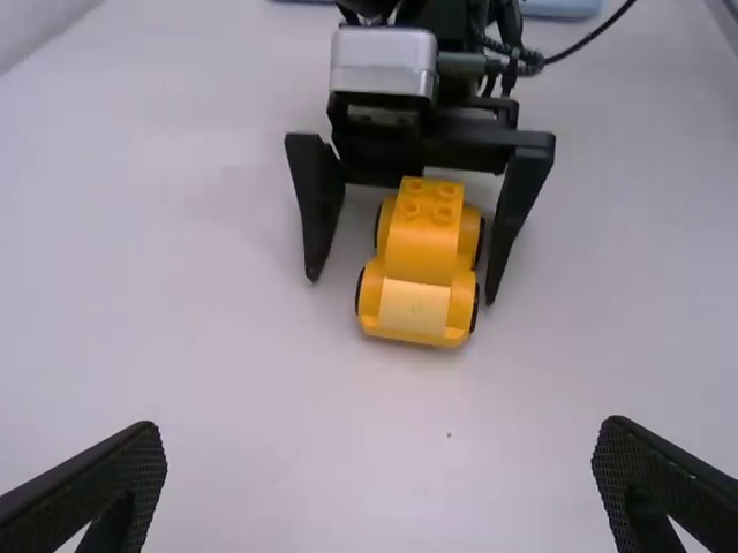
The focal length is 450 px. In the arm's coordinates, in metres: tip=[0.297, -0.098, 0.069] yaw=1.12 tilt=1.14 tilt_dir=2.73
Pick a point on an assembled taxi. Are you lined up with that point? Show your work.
Assembled taxi: pixel (422, 259)
Going straight down, the gripper lands at: (402, 537)
Gap right in the image ≈ 0.015 m
Gap up in the image ≈ 0.105 m
Image right, in the arm's axes = (cos(yaw), sin(yaw)) = (cos(1.12), sin(1.12)) = (0.436, 0.900)
Image up, in the arm's axes = (-sin(yaw), cos(yaw)) = (-0.900, 0.436)
Move = gap right · image right + gap up · image up = 0.015 · (0.436, 0.900) + 0.105 · (-0.900, 0.436) = (-0.088, 0.059) m
Target = tip + move = (0.297, -0.098) + (-0.088, 0.059) = (0.209, -0.039) m
Length of the move = √((-0.088)² + 0.059²) = 0.106 m
Lined up (within 0.02 m)? 0.106 ≥ 0.02, so no
